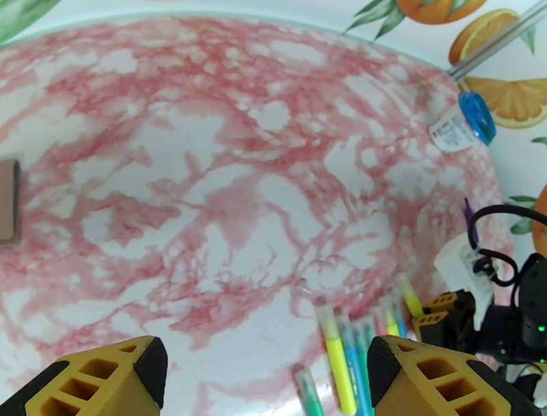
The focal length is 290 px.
If the robot must leave behind whichever item appears nearer the top of the photo, which of the yellow pen at pixel (325, 314) or the teal pen at pixel (304, 380) does it take? the teal pen
Tapping the blue-lidded container at pixel (465, 126) on its right edge sends it which way, away from the centre or toward the centre of the image? toward the centre
